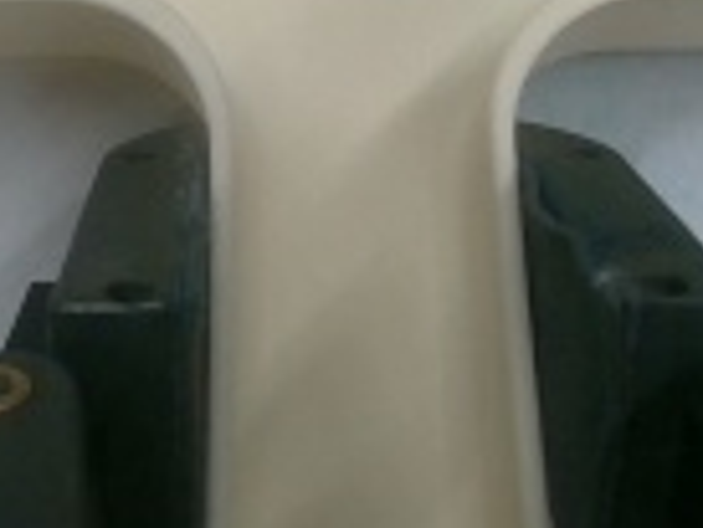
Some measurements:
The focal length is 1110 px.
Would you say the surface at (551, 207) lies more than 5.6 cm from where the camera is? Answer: yes
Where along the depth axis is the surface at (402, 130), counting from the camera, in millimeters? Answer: 100 mm
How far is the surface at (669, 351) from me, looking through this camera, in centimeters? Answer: 6.7 cm
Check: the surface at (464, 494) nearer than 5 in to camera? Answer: yes
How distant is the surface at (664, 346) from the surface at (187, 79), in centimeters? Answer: 4.3 cm
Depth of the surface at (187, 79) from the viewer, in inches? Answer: 3.5 in
